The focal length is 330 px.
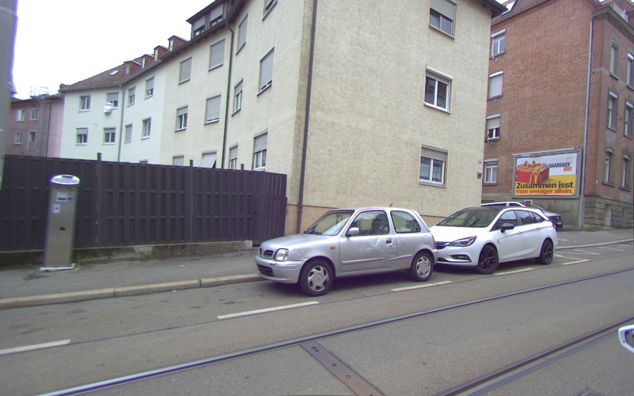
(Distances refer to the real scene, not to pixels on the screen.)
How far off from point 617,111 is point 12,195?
29.3 m

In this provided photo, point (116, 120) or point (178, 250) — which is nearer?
point (178, 250)

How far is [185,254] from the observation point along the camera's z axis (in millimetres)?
7534

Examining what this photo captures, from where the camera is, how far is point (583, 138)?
64.4ft

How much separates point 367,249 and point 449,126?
349 inches

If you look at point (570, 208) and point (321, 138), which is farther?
point (570, 208)

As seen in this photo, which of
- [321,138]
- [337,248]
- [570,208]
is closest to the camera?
[337,248]

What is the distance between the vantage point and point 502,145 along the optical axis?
23.8m

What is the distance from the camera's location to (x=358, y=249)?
557 centimetres

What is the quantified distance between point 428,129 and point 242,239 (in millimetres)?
7788

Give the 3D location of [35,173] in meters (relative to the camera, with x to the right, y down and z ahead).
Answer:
(-5.64, -0.51, 6.46)

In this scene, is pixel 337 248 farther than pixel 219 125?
No

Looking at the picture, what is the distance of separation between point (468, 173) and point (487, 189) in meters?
13.2

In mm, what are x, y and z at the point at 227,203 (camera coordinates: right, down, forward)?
(-2367, 67, 8398)

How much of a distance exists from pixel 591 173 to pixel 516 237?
53.1 ft

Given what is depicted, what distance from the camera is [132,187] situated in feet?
24.0

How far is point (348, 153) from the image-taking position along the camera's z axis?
10.2 metres

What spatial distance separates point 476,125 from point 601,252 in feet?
20.1

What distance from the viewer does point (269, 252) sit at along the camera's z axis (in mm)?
5234

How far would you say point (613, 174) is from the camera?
20.6m

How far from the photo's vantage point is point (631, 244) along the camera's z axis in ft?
41.0

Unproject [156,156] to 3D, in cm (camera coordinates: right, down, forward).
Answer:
(-1050, -274, 2094)

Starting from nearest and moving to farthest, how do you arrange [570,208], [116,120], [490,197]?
[570,208]
[490,197]
[116,120]
